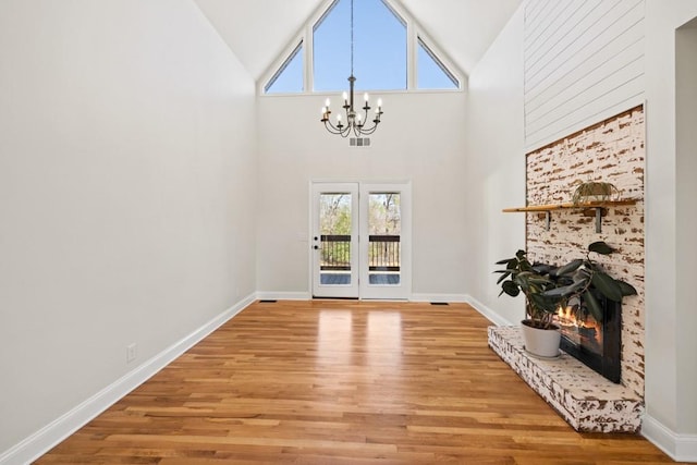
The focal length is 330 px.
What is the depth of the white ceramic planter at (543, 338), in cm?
276.8
